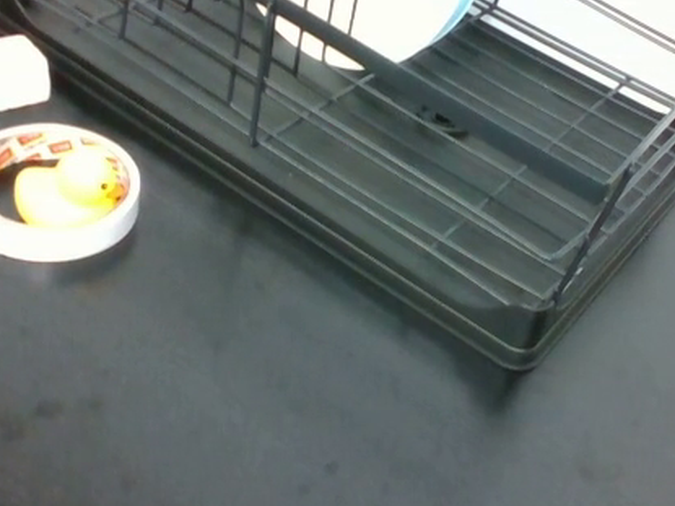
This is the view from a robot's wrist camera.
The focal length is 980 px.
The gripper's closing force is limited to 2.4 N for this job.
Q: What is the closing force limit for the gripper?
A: 2.4 N
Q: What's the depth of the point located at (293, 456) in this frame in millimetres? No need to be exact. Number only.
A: 464
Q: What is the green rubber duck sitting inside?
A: A roll of tape, but the duck is yellow.
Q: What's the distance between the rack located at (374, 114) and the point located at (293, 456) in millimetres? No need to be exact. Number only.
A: 287
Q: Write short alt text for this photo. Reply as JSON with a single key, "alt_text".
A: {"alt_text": "A dark wire dish rack on a dark surface, with a yellow rubber duck inside a roll of tape to its left."}
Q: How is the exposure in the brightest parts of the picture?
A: The brightest parts, such as the white objects, are overexposed and have lost detail.
